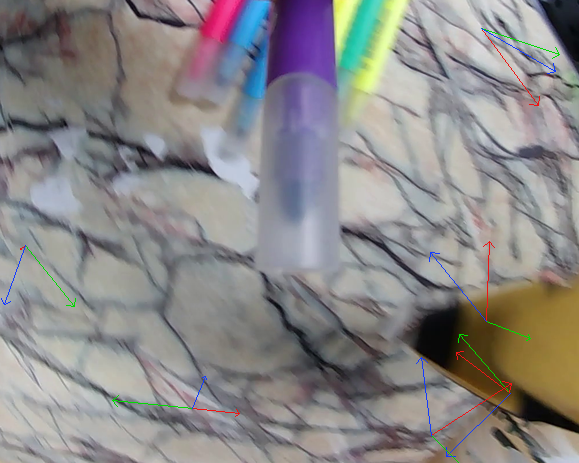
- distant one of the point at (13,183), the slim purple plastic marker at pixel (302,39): the point at (13,183)
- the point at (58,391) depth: 0.266 meters
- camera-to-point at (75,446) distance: 0.299 meters
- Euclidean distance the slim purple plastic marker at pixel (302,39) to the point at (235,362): 0.279 meters
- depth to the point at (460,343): 0.130 meters
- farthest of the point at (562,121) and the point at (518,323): the point at (562,121)
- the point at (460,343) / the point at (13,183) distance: 0.256 meters
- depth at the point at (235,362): 0.303 meters
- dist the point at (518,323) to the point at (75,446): 0.409 meters
